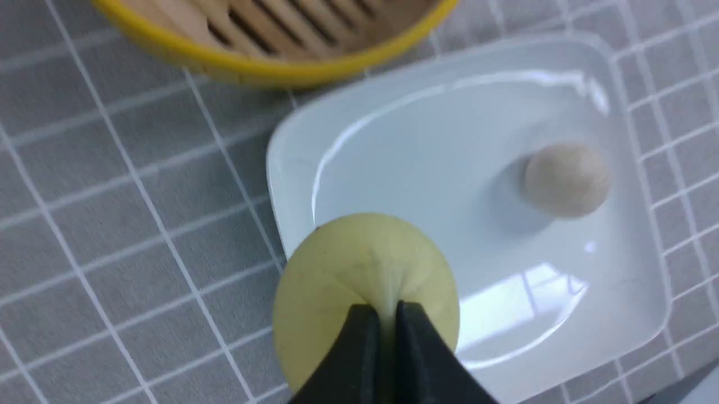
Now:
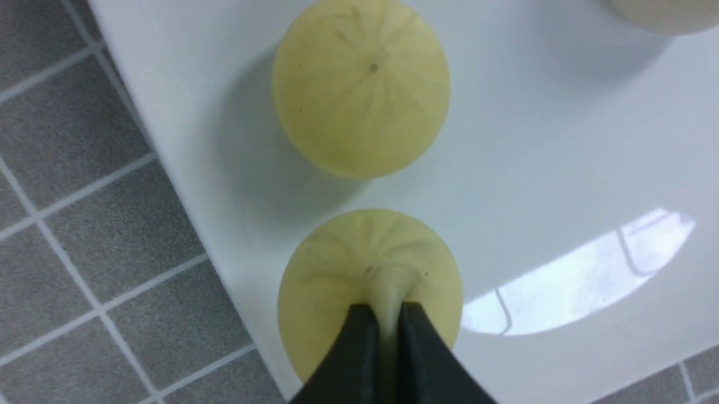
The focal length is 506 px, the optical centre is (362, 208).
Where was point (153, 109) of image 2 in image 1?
[286, 234]
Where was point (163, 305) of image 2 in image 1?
[266, 344]
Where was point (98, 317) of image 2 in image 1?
[226, 351]
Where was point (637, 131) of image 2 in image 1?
[546, 248]
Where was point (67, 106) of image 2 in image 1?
[225, 225]
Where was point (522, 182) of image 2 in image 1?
[481, 276]
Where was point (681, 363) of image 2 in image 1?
[562, 384]
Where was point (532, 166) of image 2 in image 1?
[487, 267]
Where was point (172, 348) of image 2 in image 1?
[268, 370]
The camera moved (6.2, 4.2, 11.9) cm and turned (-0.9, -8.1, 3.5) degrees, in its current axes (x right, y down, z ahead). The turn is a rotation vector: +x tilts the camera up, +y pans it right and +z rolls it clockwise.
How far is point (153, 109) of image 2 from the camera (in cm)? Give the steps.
Same point in image 1: (286, 234)
Lens distortion: small
Without the rotation = (286, 234) rotated by (0.9, 8.1, -3.5) degrees = (360, 228)
Shift in x = 360 - 153 = 207 px
Pixels from centre = 360 - 362 = -2 px
Depth = (focal length * move right - pixels from centre * move ahead) / shift = (506 * 6.2 - (-2) * 11.9) / 207 = (3137.2 - (-23.8)) / 207 = 3161 / 207 = 15.3 cm
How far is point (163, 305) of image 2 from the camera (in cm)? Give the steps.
Same point in image 1: (266, 344)
Lens distortion: small
Without the rotation = (266, 344) rotated by (0.9, 8.1, -3.5) degrees = (347, 337)
Shift in x = 347 - 163 = 184 px
Pixels from centre = 347 - 362 = -15 px
Depth = (focal length * move right - pixels from centre * move ahead) / shift = (506 * 6.2 - (-15) * 11.9) / 184 = (3137.2 - (-178.5)) / 184 = 3315.7 / 184 = 18.0 cm
